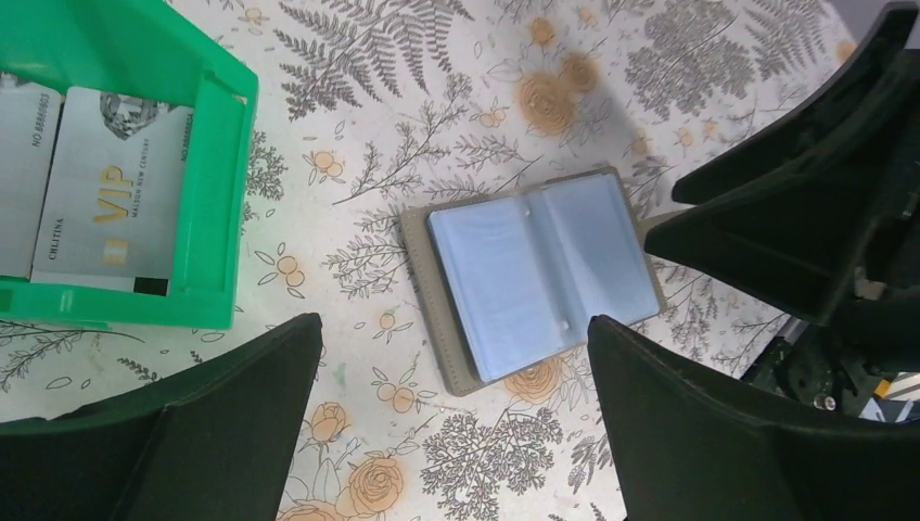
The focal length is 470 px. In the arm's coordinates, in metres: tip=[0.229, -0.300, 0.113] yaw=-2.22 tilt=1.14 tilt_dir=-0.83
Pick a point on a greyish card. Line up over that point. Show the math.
Greyish card: at (110, 216)
Where the gripper would land: (386, 344)
Gap right in the image ≈ -0.128 m
Gap up in the image ≈ 0.052 m
Image right, in the arm's axes = (cos(yaw), sin(yaw)) = (cos(-2.22), sin(-2.22)) = (-0.605, -0.797)
Image up, in the arm's axes = (-sin(yaw), cos(yaw)) = (0.797, -0.605)
Move = gap right · image right + gap up · image up = -0.128 · (-0.605, -0.797) + 0.052 · (0.797, -0.605) = (0.119, 0.071) m
New position = tip + move = (0.229, -0.300) + (0.119, 0.071) = (0.348, -0.229) m
Distance to move = √(0.119² + 0.071²) = 0.139 m
Lined up before the move (within 0.02 m)? 0.139 ≥ 0.02, so no
